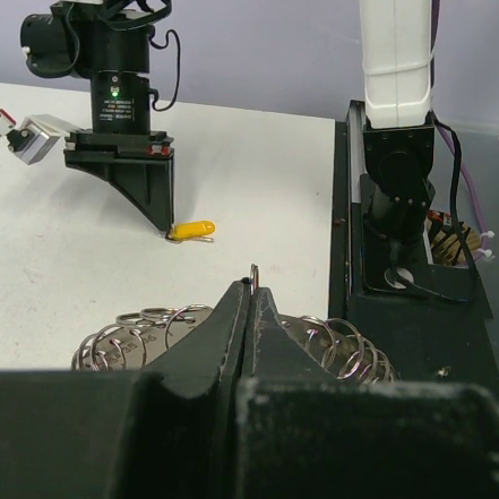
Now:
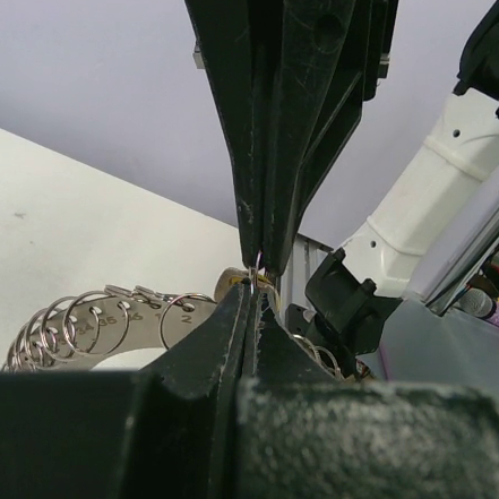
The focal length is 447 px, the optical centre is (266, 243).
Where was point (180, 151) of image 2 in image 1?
[220, 56]
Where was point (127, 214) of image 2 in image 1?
[186, 135]
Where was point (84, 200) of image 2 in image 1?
hidden
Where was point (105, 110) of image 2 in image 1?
hidden
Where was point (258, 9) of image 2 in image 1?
moved
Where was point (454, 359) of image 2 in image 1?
out of view
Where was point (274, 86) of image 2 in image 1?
moved
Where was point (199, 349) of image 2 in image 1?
on the gripper
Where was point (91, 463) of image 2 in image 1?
on the gripper
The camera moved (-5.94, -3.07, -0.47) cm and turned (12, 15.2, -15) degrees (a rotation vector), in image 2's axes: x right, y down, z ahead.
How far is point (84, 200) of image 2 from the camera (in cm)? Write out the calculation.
Match in image 1: hidden, so can't triangulate
Depth by eye ≈ 60.1 cm
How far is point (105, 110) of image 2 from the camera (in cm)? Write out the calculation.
Match in image 1: hidden, so can't triangulate
Depth by eye ≈ 68.9 cm
